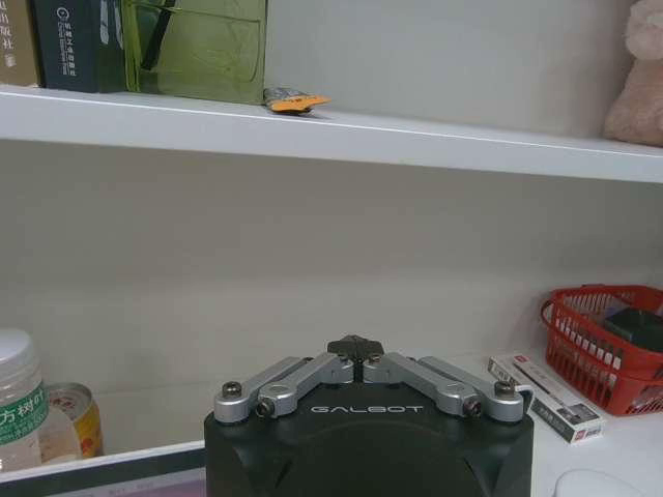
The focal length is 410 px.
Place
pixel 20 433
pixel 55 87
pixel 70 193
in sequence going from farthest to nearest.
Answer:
pixel 70 193 > pixel 20 433 > pixel 55 87

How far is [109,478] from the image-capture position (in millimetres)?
163

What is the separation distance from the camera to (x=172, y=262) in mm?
445

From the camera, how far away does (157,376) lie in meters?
0.494

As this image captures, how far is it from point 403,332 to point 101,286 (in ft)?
1.277

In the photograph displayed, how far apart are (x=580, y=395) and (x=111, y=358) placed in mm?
625

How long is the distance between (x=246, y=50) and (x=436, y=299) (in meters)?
0.423

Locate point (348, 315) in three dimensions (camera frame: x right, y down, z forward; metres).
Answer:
(0.021, 0.081, 0.545)

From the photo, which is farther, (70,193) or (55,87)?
(70,193)

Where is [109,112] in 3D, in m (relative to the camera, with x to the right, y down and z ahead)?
(-0.094, -0.060, 0.170)

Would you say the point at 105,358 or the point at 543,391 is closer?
the point at 105,358

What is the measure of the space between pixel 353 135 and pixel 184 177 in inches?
10.45

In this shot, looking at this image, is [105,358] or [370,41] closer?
[370,41]

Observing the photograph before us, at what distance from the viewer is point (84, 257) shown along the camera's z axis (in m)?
0.415

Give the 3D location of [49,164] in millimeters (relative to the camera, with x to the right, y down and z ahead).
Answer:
(-263, -84, 375)

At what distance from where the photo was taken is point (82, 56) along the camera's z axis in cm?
20.3

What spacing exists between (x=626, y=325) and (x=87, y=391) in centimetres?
75.6

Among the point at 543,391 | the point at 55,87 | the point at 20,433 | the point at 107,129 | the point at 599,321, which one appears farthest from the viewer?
the point at 599,321

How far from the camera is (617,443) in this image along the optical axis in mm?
502

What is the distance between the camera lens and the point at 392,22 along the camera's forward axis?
41.8cm

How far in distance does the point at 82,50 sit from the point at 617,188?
0.684 meters

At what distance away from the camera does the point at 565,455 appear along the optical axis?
1.555 feet

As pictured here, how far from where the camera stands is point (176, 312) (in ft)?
1.540
